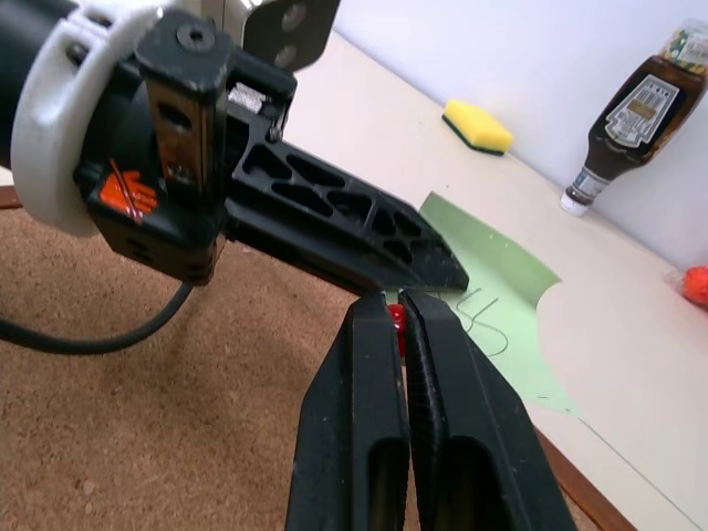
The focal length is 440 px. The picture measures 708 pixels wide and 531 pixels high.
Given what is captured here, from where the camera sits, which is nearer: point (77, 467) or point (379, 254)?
point (379, 254)

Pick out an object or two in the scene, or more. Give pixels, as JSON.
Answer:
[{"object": "red pushpin", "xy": [397, 318]}]

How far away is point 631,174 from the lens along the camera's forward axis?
556 millimetres

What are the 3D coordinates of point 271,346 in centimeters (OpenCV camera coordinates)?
(-3.9, 4.1, 22.0)

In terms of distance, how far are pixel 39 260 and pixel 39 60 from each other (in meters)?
0.152

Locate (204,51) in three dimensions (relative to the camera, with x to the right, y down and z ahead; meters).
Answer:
(-0.028, -0.042, 0.084)

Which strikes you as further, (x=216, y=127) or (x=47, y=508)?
(x=47, y=508)

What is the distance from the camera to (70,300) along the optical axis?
0.199 metres

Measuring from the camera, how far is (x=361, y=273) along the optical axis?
12.2 cm

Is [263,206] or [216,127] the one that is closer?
[216,127]

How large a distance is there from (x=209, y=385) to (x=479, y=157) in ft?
1.695

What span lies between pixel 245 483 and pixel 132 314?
95 mm

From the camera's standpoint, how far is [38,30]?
9.6 centimetres

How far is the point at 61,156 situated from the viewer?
9.6 centimetres

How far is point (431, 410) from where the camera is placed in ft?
0.206

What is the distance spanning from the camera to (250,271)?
10.04 inches

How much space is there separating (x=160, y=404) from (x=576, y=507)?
0.204m

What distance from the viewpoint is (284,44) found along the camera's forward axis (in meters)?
0.138
